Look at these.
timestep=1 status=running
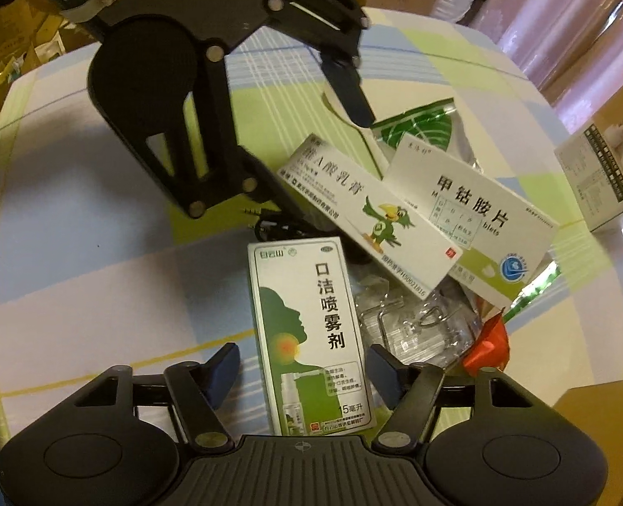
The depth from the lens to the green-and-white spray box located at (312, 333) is 14.9 centimetres.
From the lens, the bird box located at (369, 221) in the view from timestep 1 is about 17.2 centimetres away.
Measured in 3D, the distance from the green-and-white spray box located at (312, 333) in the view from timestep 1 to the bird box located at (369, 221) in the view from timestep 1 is 6.9 centimetres.
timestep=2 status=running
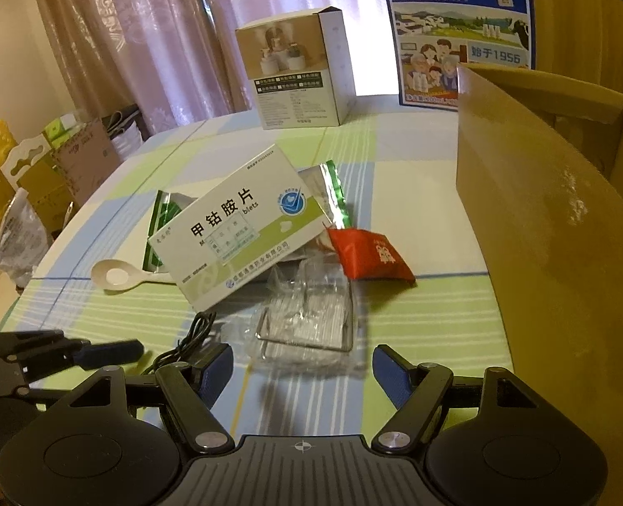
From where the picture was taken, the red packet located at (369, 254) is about 19.2 centimetres away.
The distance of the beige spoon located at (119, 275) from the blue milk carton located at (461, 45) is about 53.3 centimetres.
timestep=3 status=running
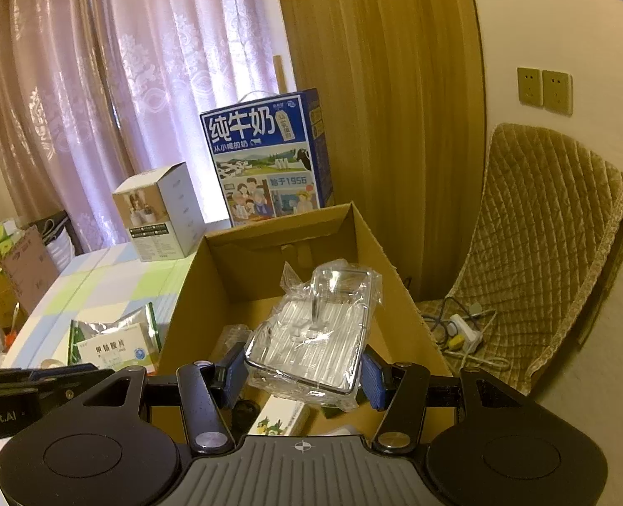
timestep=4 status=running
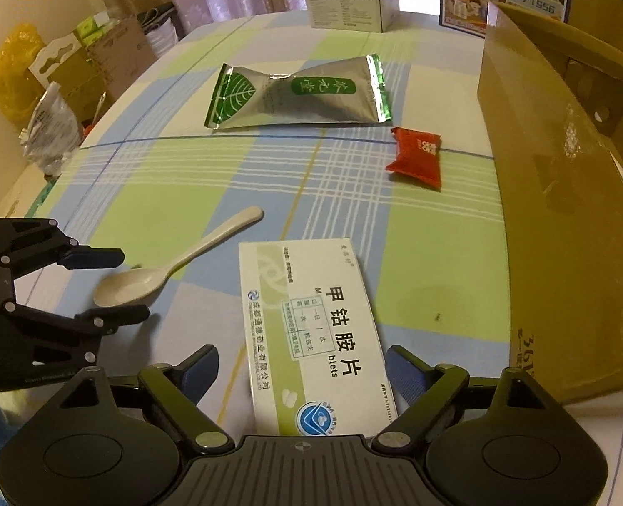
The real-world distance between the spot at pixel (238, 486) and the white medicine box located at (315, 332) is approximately 9.0 centimetres.
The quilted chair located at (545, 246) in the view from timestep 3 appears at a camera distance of 49.7 centimetres.
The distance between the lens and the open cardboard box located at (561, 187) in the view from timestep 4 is 11.4 centimetres.
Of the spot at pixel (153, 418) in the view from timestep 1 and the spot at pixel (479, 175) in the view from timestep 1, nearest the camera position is the spot at pixel (153, 418) in the view from timestep 1.
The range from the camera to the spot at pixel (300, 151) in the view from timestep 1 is 19.1 centimetres.
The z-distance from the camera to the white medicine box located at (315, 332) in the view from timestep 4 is 13.0 centimetres.
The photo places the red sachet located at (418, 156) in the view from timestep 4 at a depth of 23.8 centimetres.
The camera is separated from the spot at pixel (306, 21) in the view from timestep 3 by 54.4 centimetres.
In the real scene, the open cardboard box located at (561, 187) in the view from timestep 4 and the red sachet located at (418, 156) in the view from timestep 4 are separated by 13.6 centimetres, point to point.
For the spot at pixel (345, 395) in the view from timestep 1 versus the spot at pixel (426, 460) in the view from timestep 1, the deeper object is the spot at pixel (345, 395) in the view from timestep 1.
